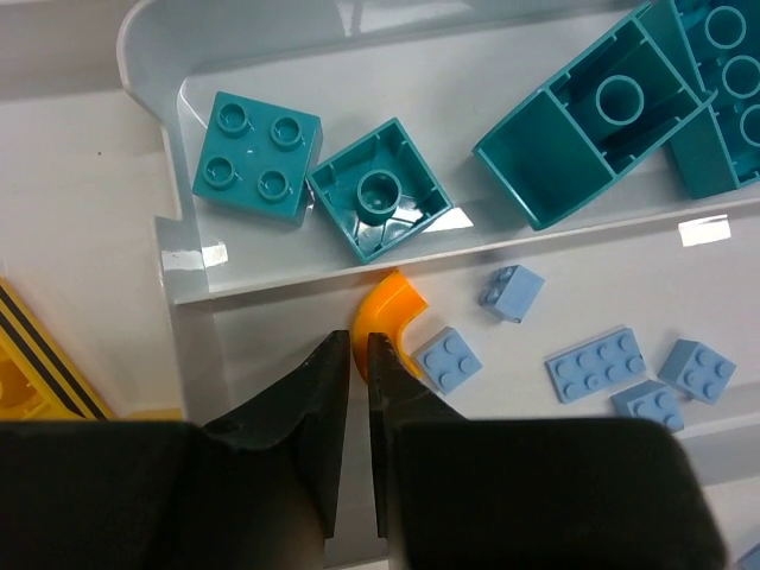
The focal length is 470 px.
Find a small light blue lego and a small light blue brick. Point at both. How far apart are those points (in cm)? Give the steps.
Small light blue lego: pixel (447, 359), depth ~ 15.0 cm
Small light blue brick: pixel (695, 368), depth ~ 15.4 cm
Gap in the image plane ~ 8.4 cm
Depth gap = 15.4 - 15.0 = 0.4 cm
Distance = sqrt(gap in the image plane**2 + depth gap**2) = sqrt(8.4**2 + 0.4**2) = 8.4 cm
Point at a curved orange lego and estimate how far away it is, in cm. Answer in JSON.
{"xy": [394, 303], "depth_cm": 15.2}
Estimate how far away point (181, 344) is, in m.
0.12
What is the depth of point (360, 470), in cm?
15.7
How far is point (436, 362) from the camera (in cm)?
14.8
